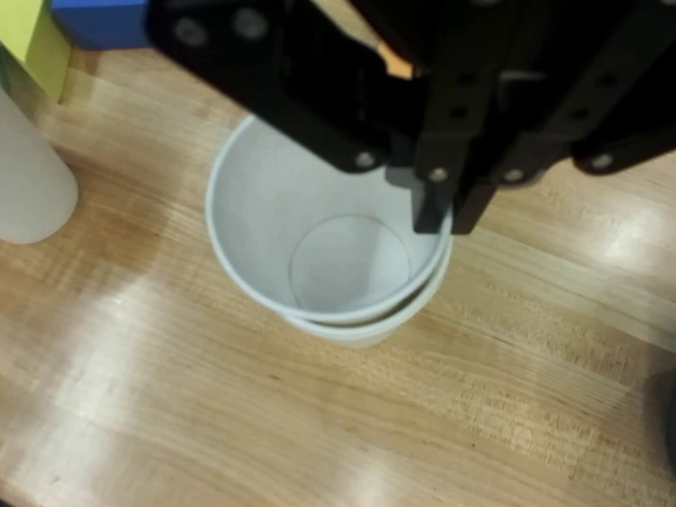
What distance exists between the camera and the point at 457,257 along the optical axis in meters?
0.307

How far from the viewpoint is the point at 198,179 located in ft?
1.114

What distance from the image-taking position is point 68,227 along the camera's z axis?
33.6 centimetres

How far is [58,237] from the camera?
1.099 ft

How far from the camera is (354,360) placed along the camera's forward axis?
0.298m
